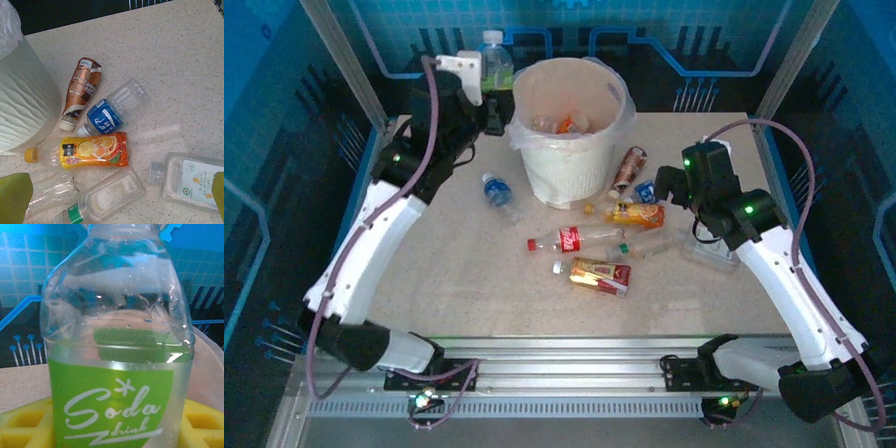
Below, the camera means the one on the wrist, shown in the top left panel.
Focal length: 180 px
**Question:** Range to the blue label at pixel [104, 116]? (Unit: inches) Tell me briefly.
**Answer:** Its depth is about 13.7in.

**Question:** how far left-right is the crumpled brown-labelled bottle at pixel [80, 91] relative to the hand
(Unit: inches) Tell me briefly.
**Answer:** It comes to 3.3in to the left.

**Question:** what's the side-to-side gap from the fingers to the orange label at pixel [92, 150]
(Unit: inches) Tell me briefly.
**Answer:** Roughly 1.9in to the left for the orange label at pixel [92, 150].

**Question:** The white label at pixel [197, 179] - right of the hand or not?
**Answer:** Yep

